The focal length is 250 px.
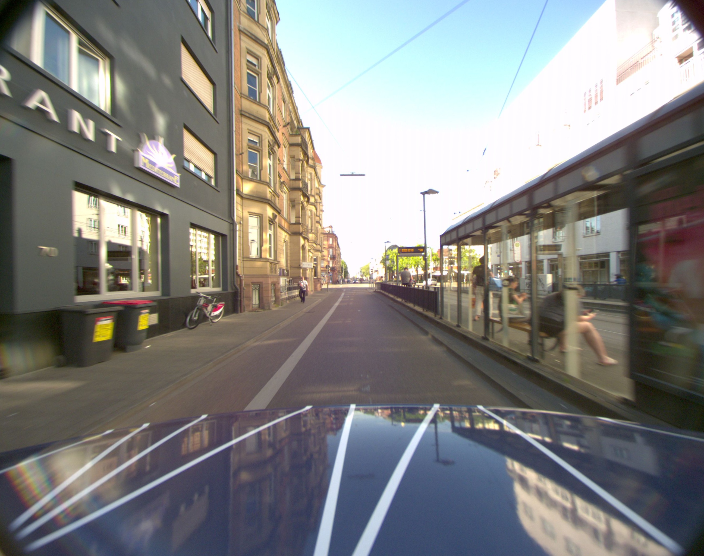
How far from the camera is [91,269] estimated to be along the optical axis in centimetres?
524

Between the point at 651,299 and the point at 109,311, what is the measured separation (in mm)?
7814

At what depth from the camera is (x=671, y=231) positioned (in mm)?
1937

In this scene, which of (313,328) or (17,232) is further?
(313,328)

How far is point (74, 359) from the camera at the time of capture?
413 centimetres

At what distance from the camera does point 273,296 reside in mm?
13703

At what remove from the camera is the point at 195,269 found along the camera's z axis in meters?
8.63

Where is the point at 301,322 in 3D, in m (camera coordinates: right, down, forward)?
(-2.11, 1.71, 10.15)

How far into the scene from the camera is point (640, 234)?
209 cm

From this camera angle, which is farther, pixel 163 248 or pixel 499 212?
pixel 163 248

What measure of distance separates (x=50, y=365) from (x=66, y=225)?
2458mm

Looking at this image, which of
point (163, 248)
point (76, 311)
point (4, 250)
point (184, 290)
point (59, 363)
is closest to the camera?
point (4, 250)

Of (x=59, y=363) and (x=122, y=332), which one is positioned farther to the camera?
(x=122, y=332)

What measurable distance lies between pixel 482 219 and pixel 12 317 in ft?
26.3

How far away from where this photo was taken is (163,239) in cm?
689

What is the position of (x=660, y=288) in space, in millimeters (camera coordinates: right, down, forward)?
(2479, 67, 1998)

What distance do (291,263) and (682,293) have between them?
21.2 metres

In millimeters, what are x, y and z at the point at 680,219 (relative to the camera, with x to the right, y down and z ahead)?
(2479, -464, 1875)

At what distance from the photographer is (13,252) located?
151 inches

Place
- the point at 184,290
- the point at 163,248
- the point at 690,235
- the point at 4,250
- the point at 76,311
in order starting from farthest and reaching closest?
the point at 184,290 → the point at 163,248 → the point at 76,311 → the point at 4,250 → the point at 690,235

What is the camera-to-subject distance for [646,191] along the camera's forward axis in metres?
2.08

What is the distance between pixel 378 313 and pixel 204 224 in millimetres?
7676

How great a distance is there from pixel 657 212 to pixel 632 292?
2.21ft
